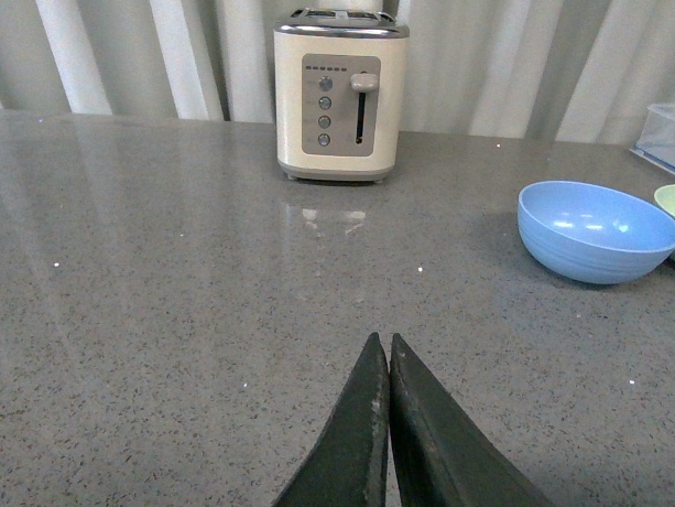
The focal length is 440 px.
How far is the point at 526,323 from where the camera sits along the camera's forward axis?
0.345 meters

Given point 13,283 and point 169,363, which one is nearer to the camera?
point 169,363

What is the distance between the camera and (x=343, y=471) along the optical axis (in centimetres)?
6.1

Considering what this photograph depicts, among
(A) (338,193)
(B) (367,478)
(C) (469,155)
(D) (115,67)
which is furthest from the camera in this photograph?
(D) (115,67)

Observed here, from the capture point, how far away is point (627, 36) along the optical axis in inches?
26.20

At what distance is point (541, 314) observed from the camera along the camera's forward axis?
355 millimetres

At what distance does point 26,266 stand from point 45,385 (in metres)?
0.161

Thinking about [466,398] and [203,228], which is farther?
[203,228]

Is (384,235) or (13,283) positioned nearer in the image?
(13,283)

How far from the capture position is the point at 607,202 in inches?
17.02

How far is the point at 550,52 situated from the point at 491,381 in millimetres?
622

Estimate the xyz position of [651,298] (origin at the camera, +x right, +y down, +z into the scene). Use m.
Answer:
(0.273, 0.039, 0.379)

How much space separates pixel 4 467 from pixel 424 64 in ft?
2.353

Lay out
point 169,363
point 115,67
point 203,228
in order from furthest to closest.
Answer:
point 115,67 → point 203,228 → point 169,363

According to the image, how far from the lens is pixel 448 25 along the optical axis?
693 mm

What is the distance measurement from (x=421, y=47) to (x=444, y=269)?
452 millimetres

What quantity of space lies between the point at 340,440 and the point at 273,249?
366 millimetres

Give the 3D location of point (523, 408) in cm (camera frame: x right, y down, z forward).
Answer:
(11.7, 9.7, 27.4)

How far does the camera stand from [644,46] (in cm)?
68.7

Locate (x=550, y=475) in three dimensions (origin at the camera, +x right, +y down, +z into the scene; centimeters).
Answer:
(11.6, 12.1, 23.6)

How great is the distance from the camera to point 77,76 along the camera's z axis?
2.437ft

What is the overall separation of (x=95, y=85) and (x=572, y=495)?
0.873m

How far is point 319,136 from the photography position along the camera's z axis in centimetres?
50.9
